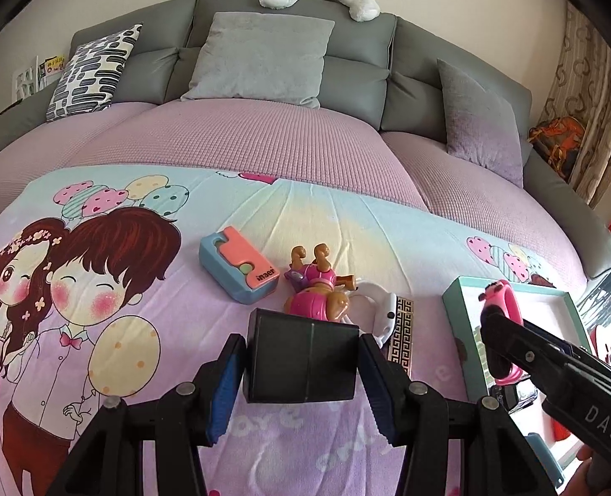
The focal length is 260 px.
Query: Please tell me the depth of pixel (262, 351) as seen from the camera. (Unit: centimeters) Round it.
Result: It's about 10 cm away.
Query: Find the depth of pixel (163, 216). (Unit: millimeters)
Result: Somewhere near 238 mm.
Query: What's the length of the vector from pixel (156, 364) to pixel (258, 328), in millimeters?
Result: 103 mm or so.
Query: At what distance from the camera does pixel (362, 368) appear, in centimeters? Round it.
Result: Roughly 10 cm from the viewpoint.
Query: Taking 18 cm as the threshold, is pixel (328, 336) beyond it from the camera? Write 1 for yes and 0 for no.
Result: 0
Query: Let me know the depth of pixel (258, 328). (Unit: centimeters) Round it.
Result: I'd estimate 10 cm.
